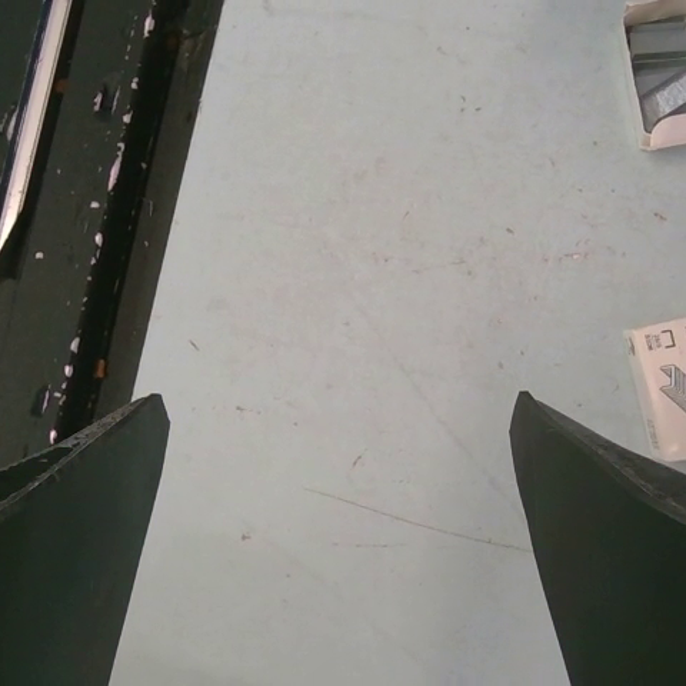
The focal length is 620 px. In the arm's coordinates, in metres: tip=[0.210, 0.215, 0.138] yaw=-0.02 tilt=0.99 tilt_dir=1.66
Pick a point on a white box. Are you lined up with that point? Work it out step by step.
White box: pixel (676, 353)
Where the gripper would land if it went straight down: (384, 405)
Error right in the image ~ 0.117 m
Error up in the image ~ 0.020 m
Image right, in the arm's axes = (cos(yaw), sin(yaw)) = (cos(-0.02), sin(-0.02)) = (1.000, -0.020)
Image up, in the arm's axes = (-sin(yaw), cos(yaw)) = (0.020, 1.000)
Move = error right * image right + error up * image up = 0.117 * (1.000, -0.020) + 0.020 * (0.020, 1.000) = (0.117, 0.018) m
Target = tip + move = (0.210, 0.215) + (0.117, 0.018) = (0.327, 0.233) m
Length of the move = sqrt(0.117**2 + 0.018**2) = 0.118 m
Lined up (within 0.02 m)? 0.118 >= 0.02, so no
